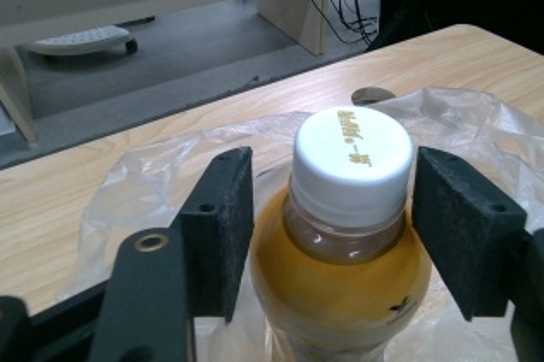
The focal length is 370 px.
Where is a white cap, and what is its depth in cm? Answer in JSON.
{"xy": [353, 149], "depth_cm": 7.7}
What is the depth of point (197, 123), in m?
0.367
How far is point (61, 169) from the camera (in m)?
0.318
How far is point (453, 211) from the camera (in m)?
0.078
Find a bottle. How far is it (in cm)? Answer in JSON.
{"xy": [341, 262], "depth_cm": 8.4}
